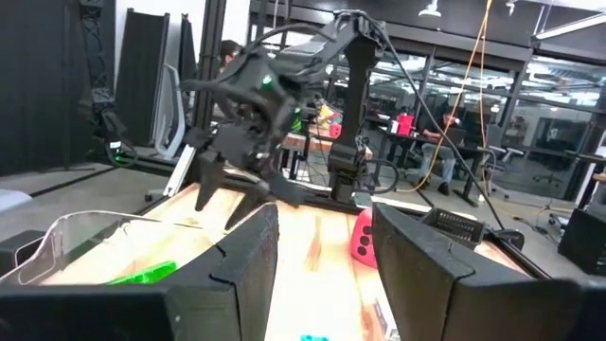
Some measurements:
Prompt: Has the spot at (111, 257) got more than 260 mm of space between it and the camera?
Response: yes

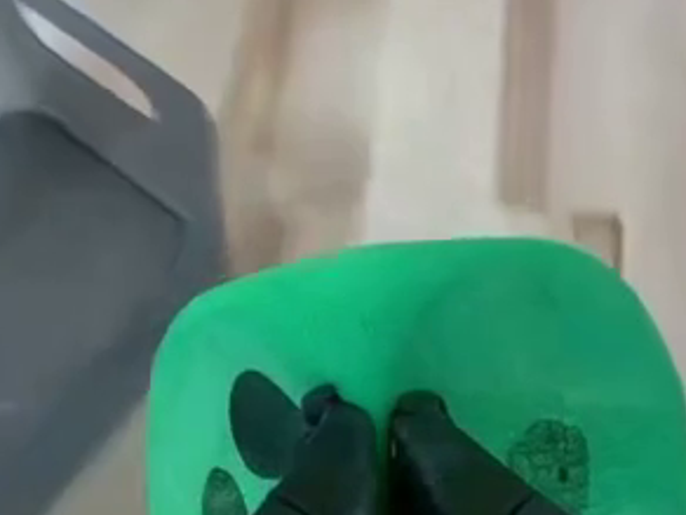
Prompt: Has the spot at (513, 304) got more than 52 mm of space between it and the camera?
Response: yes

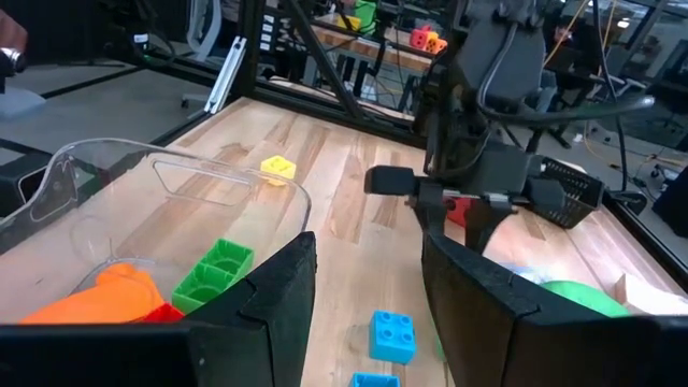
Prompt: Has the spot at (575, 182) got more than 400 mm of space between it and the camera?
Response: yes

